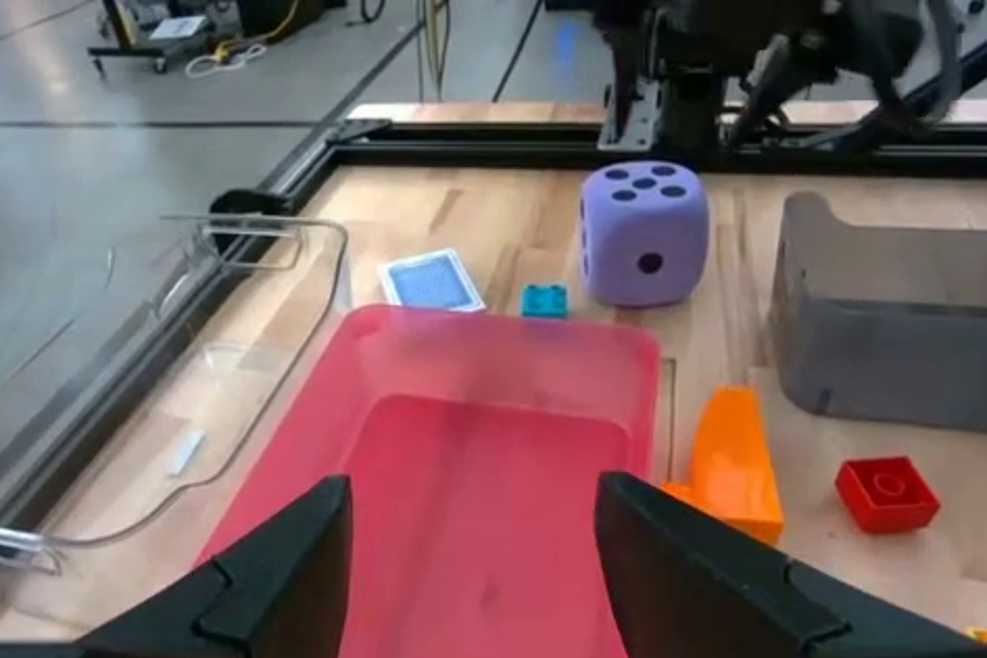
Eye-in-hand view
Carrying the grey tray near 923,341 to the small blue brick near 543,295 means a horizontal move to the left in the frame.
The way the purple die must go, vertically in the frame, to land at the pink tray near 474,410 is down.
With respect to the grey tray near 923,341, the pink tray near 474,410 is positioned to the left in the frame.
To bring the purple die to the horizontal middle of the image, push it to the left.
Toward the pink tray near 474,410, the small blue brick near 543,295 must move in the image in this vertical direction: down.
